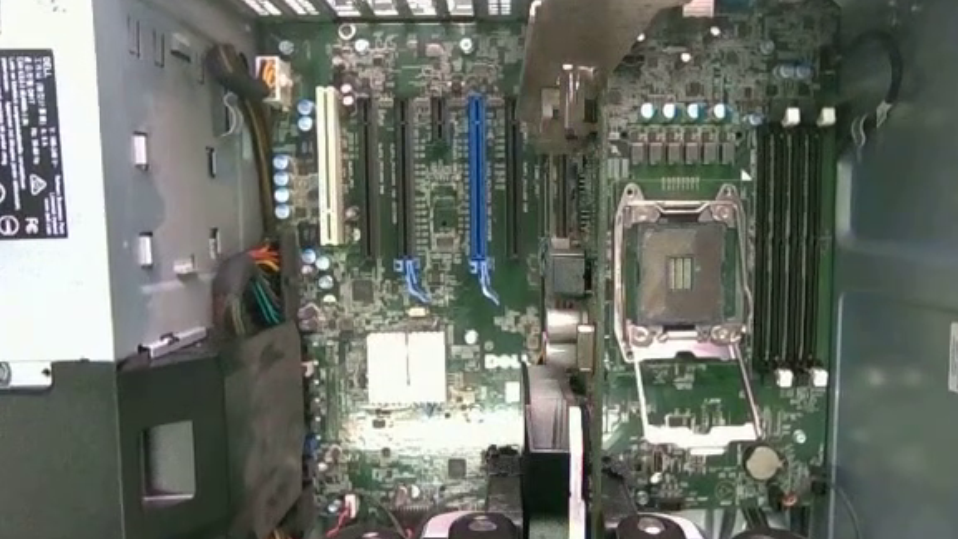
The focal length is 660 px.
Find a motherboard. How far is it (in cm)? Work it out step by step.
Pixel: (429, 367)
Edge pixels: (301, 270), (829, 241)
Apparent size = sqrt((829 - 301)^2 + (270 - 241)^2) = 529 px
Physical size: about 30.3 cm
Distance = focal length * physical size / apparent size = 660 * 30.3 / 529 = 37.8 cm
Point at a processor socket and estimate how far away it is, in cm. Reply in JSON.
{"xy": [683, 274], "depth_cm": 38.0}
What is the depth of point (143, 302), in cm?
24.9
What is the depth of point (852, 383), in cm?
36.4
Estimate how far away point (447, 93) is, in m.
0.37
